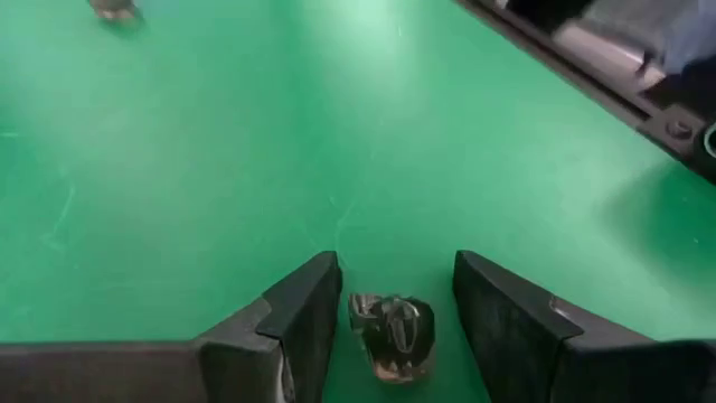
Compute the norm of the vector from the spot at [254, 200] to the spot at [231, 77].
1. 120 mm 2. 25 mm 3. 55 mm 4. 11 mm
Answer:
3
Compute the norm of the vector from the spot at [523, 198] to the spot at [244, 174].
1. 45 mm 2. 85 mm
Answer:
2
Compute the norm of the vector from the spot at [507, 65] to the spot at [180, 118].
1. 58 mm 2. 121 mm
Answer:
2
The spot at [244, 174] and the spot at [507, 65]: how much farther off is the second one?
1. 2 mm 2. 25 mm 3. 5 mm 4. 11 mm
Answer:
2
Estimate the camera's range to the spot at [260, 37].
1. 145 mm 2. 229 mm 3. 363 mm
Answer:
1
